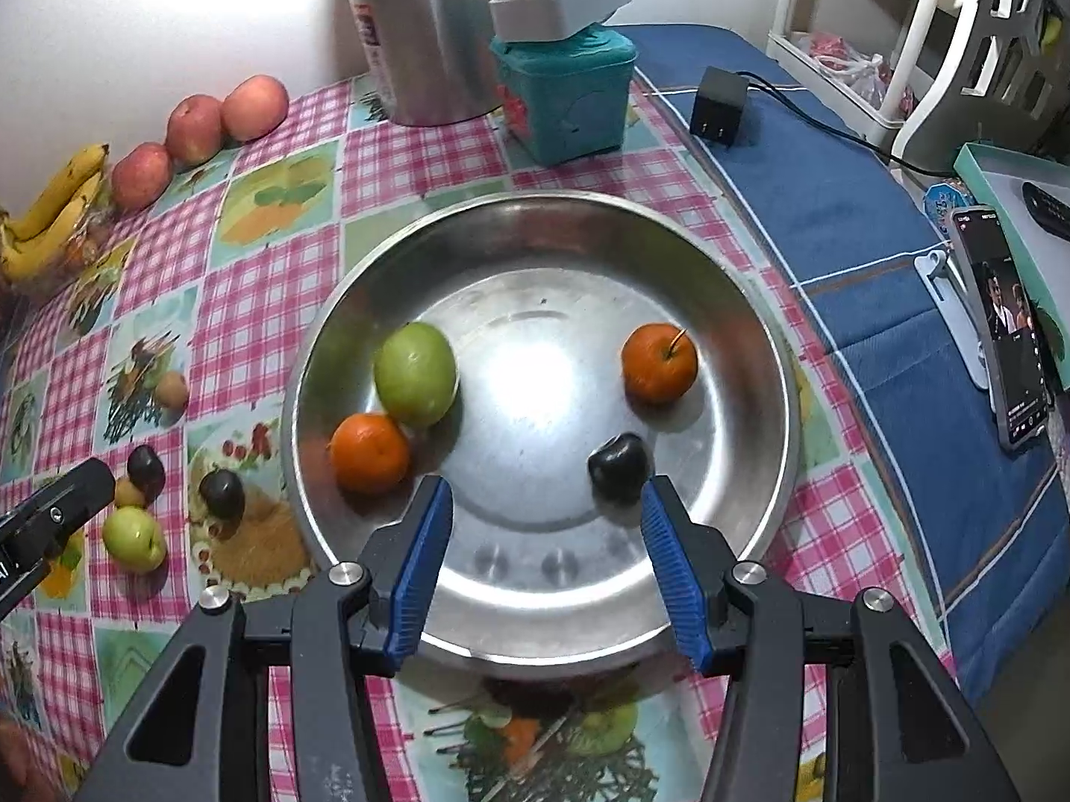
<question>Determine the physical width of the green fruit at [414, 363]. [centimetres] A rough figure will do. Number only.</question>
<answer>4</answer>
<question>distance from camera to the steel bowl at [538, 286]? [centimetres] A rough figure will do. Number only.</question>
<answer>24</answer>
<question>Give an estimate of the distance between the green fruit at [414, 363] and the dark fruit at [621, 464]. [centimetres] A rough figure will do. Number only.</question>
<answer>10</answer>
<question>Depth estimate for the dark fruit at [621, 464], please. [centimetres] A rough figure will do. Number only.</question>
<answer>18</answer>
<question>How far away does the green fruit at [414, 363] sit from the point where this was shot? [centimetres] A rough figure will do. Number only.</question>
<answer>19</answer>
